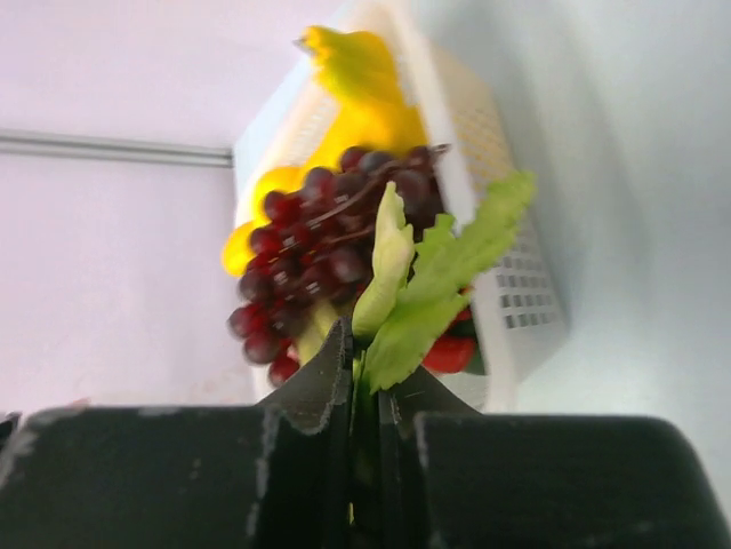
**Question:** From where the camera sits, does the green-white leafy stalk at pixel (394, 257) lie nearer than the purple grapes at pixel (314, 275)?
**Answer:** Yep

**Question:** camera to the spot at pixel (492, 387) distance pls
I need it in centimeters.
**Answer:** 19.0 cm

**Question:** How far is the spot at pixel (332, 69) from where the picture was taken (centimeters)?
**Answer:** 22.1 cm

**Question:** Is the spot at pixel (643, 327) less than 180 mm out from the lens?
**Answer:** Nope

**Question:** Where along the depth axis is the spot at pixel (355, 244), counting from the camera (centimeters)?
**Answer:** 23.6 cm

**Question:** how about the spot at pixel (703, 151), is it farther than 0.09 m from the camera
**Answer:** Yep

